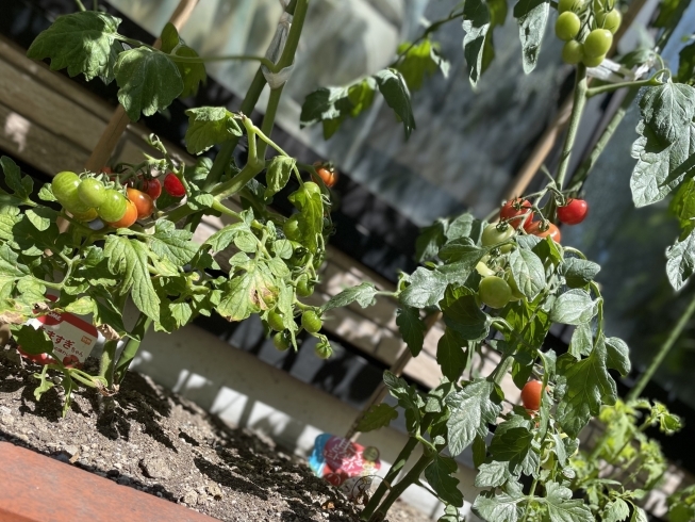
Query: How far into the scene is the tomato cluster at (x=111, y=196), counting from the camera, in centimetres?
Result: 99.8 centimetres
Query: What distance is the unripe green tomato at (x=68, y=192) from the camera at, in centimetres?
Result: 99.5 centimetres
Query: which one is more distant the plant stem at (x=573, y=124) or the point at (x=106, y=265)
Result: The plant stem at (x=573, y=124)
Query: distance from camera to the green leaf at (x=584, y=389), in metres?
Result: 1.041 metres
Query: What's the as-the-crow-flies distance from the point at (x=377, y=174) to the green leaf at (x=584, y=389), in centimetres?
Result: 67.0 centimetres
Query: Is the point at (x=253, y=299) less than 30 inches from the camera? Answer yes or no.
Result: No
